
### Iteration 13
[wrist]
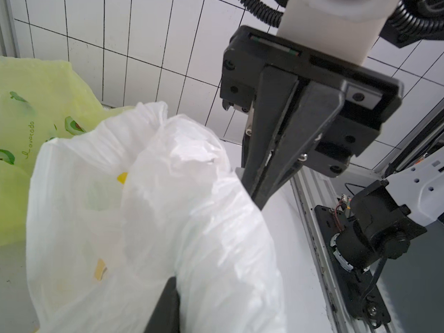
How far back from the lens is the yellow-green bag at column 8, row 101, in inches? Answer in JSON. {"value_in": 11.4}
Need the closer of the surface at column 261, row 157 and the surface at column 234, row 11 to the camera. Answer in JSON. {"value": "surface at column 261, row 157"}
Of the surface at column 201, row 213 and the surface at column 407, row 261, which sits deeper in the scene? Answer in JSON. {"value": "surface at column 407, row 261"}
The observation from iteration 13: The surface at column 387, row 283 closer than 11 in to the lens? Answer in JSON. {"value": false}
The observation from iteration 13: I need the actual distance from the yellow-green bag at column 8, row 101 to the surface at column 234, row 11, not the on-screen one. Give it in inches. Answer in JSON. {"value_in": 15.9}

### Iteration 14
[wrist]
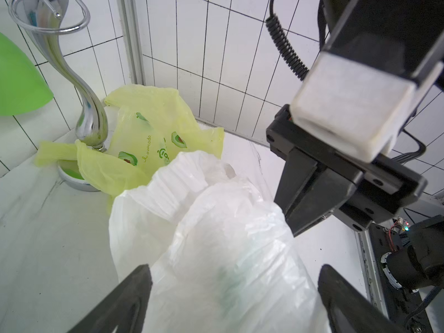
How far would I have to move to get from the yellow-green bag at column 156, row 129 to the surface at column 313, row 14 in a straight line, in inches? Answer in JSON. {"value_in": 15.0}
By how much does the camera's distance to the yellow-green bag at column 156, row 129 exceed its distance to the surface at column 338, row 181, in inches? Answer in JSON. {"value_in": 9.5}
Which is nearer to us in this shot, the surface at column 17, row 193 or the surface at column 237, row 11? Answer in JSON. {"value": "surface at column 17, row 193"}
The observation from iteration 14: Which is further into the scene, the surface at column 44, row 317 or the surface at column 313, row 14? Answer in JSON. {"value": "surface at column 313, row 14"}
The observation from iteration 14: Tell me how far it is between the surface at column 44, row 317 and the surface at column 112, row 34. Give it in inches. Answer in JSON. {"value_in": 21.4}
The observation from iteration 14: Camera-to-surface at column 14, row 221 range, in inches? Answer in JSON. {"value_in": 11.9}
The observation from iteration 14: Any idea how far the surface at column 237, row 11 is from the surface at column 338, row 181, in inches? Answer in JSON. {"value_in": 17.5}
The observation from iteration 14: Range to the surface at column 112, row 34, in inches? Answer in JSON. {"value_in": 18.9}
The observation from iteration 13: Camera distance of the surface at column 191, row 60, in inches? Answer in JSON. {"value_in": 20.4}
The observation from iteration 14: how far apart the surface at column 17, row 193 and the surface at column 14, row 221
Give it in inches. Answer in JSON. {"value_in": 2.1}
